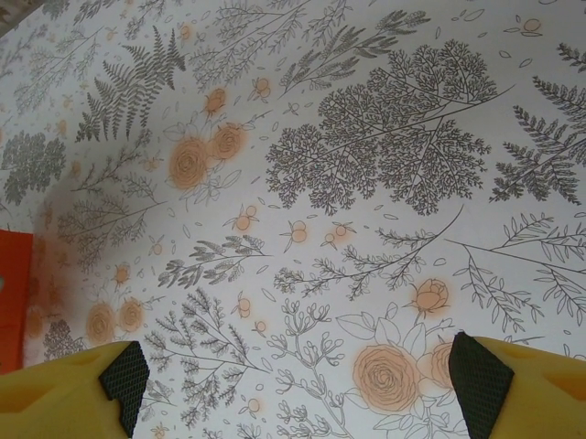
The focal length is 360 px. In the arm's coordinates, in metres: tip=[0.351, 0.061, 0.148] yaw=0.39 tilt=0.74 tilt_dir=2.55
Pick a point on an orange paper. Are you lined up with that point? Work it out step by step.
Orange paper: pixel (11, 297)
Going straight down, the gripper lands at: (400, 310)
Error right in the picture ≈ -0.393 m
Error up in the picture ≈ 0.003 m
Picture right, in the arm's axes = (cos(yaw), sin(yaw)) = (cos(0.39), sin(0.39)) = (0.925, 0.380)
Picture up, in the arm's axes = (-sin(yaw), cos(yaw)) = (-0.380, 0.925)
Move = error right · picture right + error up · picture up = -0.393 · (0.925, 0.380) + 0.003 · (-0.380, 0.925) = (-0.365, -0.147) m
Goal = tip + move = (0.351, 0.061) + (-0.365, -0.147) = (-0.014, -0.086) m
Length of the move = √((-0.365)² + (-0.147)²) = 0.393 m
Lined up (within 0.02 m)? 0.393 ≥ 0.02, so no
